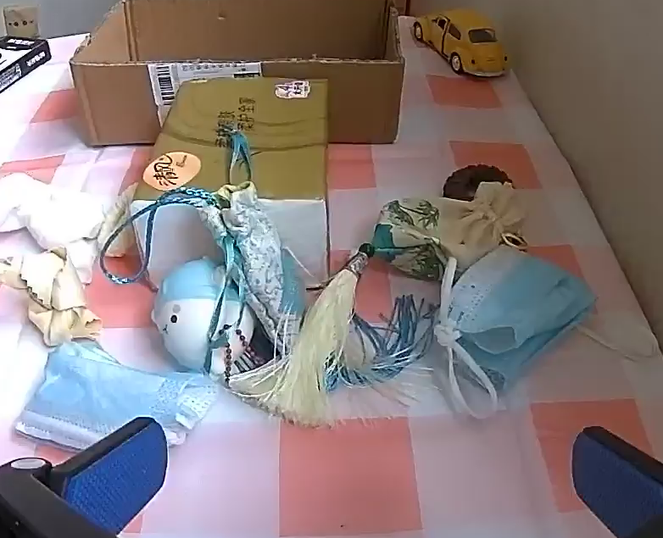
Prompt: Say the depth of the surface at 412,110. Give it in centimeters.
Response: 47.5 centimeters

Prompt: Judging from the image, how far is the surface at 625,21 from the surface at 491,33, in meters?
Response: 0.195 meters

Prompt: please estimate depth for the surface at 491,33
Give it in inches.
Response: 20.4 inches

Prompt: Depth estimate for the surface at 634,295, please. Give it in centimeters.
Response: 33.9 centimeters

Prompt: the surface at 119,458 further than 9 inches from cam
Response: No

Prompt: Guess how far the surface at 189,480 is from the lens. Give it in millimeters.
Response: 248 millimeters

